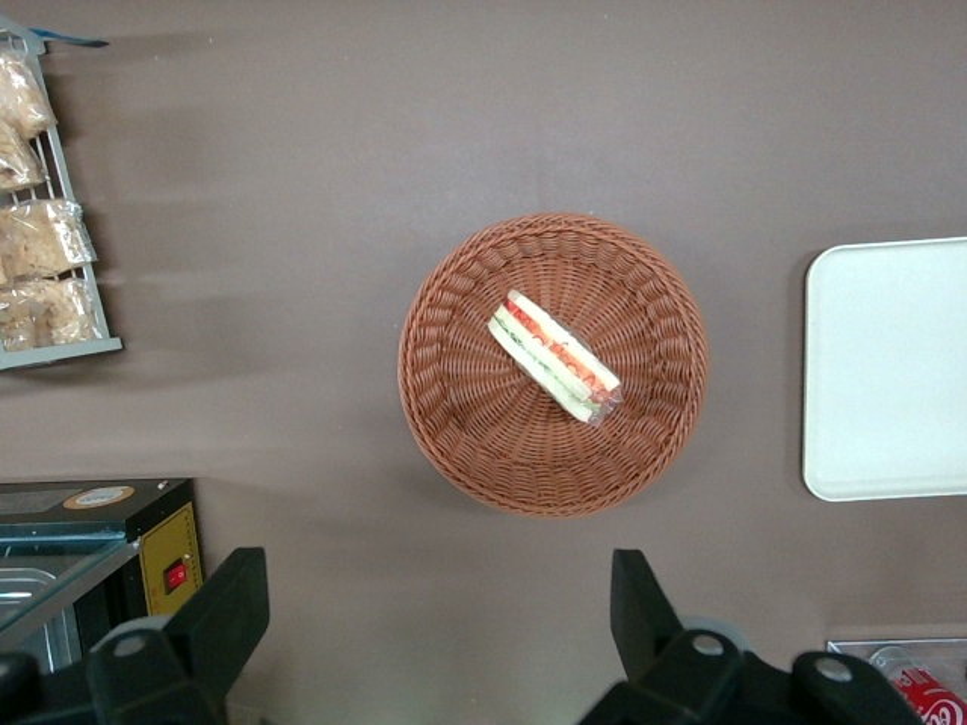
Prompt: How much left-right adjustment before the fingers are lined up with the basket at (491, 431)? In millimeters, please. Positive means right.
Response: 19

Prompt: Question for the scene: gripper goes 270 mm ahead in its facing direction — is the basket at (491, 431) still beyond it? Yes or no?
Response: Yes

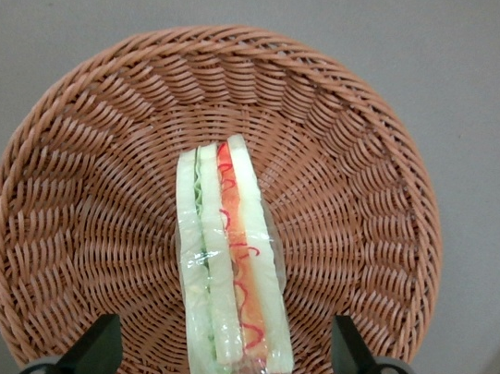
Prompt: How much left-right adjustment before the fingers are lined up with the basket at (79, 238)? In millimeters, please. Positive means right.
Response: -119

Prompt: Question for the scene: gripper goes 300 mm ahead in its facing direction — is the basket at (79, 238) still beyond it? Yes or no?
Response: No

